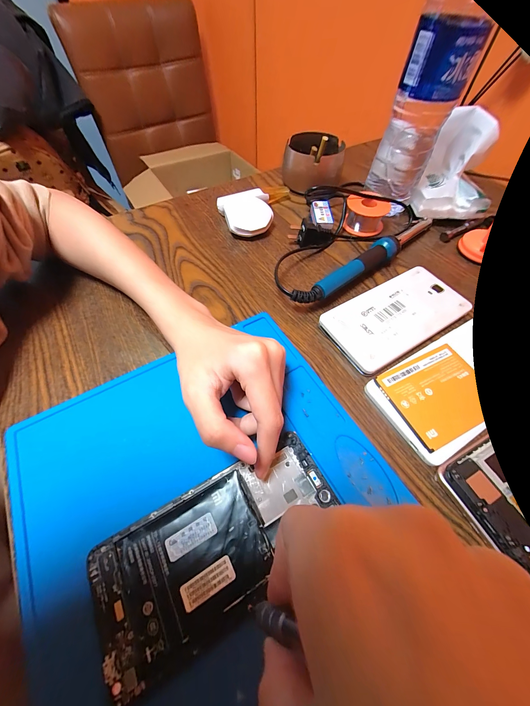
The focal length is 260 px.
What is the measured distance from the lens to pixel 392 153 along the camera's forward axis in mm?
305

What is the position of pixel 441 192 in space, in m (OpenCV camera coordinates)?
(0.219, -0.199, 0.323)

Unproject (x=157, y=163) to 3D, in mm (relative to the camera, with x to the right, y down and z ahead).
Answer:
(-327, -579, 791)

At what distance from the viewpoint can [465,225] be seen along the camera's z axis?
0.334 metres

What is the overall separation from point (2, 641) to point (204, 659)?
16.3cm

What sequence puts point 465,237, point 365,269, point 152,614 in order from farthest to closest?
1. point 465,237
2. point 365,269
3. point 152,614

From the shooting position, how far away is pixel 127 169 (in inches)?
36.05

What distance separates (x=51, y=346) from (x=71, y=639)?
20.9 cm

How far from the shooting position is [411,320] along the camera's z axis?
0.244 meters

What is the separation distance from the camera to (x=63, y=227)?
9.63 inches

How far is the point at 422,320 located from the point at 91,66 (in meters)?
1.117

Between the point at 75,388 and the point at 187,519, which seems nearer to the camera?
the point at 187,519

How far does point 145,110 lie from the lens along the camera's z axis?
2.716 ft

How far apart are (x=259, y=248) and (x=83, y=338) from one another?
0.695 feet

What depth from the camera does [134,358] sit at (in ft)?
0.762

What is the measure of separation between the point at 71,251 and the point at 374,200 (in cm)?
34.3

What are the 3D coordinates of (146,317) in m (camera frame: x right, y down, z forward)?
(-0.118, -0.035, 0.258)

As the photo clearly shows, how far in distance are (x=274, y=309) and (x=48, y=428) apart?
0.705ft

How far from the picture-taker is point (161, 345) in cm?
24.0

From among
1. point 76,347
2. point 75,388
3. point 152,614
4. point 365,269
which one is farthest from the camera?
point 365,269

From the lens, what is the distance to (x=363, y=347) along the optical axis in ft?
0.764

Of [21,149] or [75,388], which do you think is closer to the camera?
[75,388]

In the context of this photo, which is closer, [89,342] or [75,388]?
[75,388]
